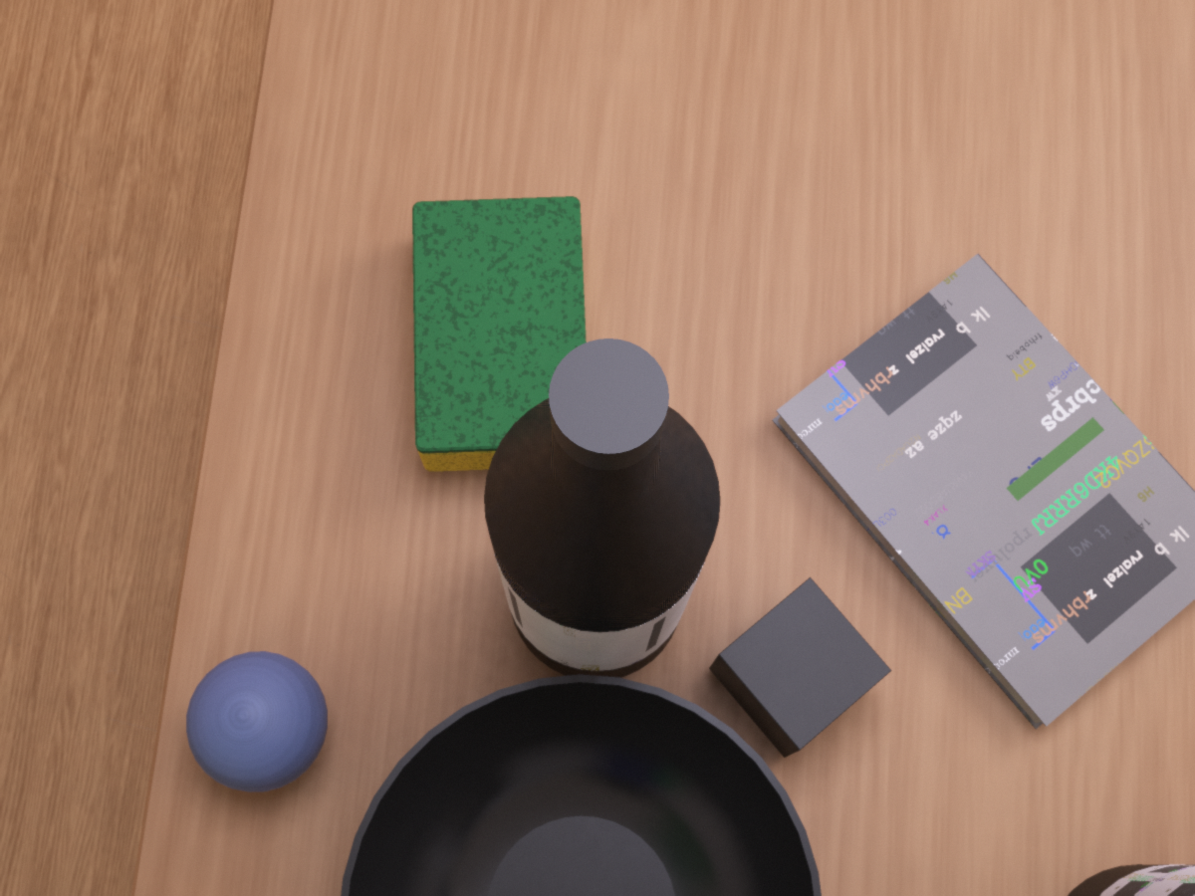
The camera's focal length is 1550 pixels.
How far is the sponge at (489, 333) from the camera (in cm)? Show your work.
Physical span ≈ 7.3 cm
Edges: (414, 336), (584, 331)
Span in pixels = √((584 − 414)² + (336 − 331)²) = 170 px
Depth = focal length × physical span ÷ span in pixels = 1550 × 7.3 ÷ 170 = 66.6 cm
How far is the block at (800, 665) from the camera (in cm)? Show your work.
Physical span ≈ 5.9 cm
Edges: (746, 712), (851, 623)
Span in pixels = √((851 − 746)² + (712 − 623)²) = 138 px
Depth = focal length × physical span ÷ span in pixels = 1550 × 5.9 ÷ 138 = 66.3 cm
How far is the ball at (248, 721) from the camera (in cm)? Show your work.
Physical span ≈ 5.5 cm
Edges: (186, 721), (327, 721)
Span in pixels = 327 − 186 = 141 px
Depth = focal length × physical span ÷ span in pixels = 1550 × 5.5 ÷ 141 = 60.5 cm
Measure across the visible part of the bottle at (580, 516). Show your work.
Physical span ≈ 7.4 cm
Edges: (491, 541), (717, 478)
Span in pixels = √((717 − 491)² + (541 − 478)²) = 235 px
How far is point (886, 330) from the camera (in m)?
0.69
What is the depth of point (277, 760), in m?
0.61
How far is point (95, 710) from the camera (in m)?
1.26
